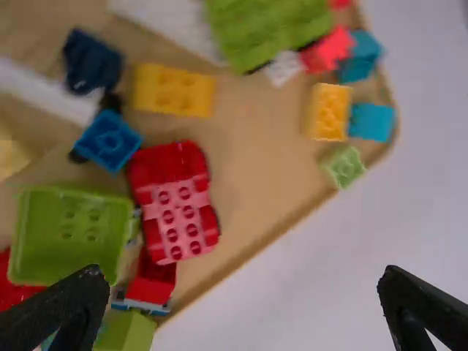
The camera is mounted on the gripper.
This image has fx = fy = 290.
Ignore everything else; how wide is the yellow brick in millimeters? 34 millimeters
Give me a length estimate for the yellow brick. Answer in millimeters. 60 millimeters
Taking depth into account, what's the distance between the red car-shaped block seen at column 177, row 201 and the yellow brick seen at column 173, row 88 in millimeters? 84 millimeters
